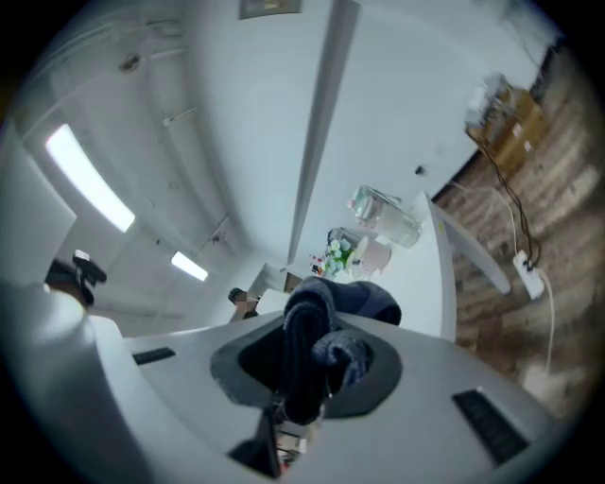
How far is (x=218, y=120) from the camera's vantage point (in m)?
1.258

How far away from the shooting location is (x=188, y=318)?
9.634 ft

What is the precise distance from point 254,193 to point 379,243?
7.176ft

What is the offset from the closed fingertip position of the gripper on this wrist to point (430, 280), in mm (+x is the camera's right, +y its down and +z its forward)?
(249, 25, 118)

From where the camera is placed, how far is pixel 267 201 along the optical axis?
221.6cm

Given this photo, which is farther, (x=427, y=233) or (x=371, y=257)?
(x=371, y=257)

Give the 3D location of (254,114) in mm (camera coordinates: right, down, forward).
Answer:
(-543, -1298, 1135)

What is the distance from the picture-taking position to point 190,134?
136.9 centimetres

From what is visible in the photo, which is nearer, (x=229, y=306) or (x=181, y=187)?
(x=181, y=187)

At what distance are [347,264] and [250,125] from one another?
5.641 feet

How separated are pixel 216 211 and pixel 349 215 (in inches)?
101.92

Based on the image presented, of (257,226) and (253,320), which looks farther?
(257,226)

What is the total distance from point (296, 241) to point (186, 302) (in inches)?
130.51

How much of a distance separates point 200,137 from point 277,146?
1.331 metres

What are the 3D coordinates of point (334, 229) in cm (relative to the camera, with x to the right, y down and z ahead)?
(42.1, -18.6, 222.9)

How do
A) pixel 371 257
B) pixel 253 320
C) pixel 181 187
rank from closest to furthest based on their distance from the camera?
pixel 253 320, pixel 371 257, pixel 181 187

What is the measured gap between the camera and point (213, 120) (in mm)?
1269

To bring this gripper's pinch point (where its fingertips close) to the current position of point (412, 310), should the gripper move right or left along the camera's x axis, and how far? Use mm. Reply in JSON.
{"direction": "right", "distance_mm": 220}

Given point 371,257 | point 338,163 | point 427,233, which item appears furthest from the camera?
point 338,163

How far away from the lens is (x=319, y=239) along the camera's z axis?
2.611 m

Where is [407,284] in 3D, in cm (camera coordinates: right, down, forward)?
(23.7, 10.2, 28.9)

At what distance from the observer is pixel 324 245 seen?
270.3cm

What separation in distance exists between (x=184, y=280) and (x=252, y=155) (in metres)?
3.144

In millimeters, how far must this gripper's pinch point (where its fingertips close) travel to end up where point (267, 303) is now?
696

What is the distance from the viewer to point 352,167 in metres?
1.356

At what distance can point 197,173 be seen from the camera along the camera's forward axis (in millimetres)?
1829

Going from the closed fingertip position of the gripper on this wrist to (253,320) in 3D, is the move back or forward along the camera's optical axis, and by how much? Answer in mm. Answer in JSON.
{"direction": "back", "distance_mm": 26}
